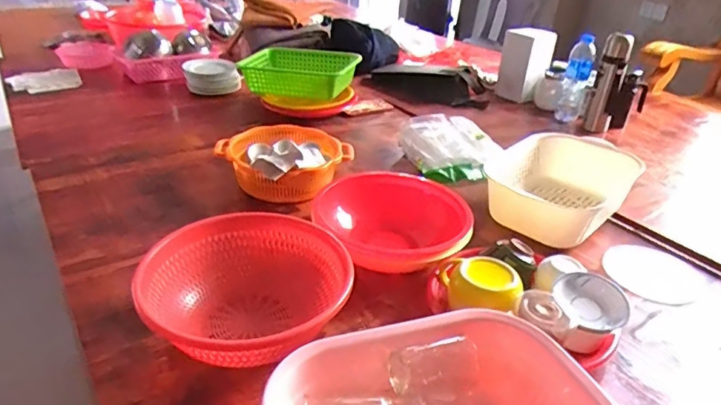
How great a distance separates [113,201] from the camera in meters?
0.941

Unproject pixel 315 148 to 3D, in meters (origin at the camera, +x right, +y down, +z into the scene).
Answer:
(-0.089, -0.107, 1.008)

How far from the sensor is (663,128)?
1.432 meters

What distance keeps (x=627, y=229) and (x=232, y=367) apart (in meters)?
0.769

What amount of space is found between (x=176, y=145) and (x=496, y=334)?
0.867 metres

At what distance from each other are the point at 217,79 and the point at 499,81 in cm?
87.1

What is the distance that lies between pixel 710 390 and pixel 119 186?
3.326 ft

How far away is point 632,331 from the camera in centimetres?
72.5

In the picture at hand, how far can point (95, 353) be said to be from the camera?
24.44 inches

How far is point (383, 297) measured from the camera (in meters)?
0.748

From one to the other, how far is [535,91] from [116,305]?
51.75 inches

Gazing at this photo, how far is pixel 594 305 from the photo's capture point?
0.679 m

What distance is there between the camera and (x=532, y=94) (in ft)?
5.090

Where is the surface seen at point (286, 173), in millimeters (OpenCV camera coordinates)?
(-132, -52, 904)

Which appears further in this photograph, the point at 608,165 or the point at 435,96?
the point at 435,96

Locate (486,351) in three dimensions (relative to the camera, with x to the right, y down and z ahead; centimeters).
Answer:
(13.6, 16.1, 54.6)

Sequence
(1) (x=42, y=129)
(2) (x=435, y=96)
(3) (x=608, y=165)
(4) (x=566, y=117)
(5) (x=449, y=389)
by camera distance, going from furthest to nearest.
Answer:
(2) (x=435, y=96)
(4) (x=566, y=117)
(1) (x=42, y=129)
(3) (x=608, y=165)
(5) (x=449, y=389)

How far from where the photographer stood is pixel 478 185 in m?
1.064

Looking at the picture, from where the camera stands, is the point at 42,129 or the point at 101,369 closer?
the point at 101,369

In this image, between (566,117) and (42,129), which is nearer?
(42,129)

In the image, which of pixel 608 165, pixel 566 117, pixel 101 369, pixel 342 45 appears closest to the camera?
pixel 101 369

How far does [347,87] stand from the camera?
1373 millimetres

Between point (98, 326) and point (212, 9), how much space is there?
2047 mm
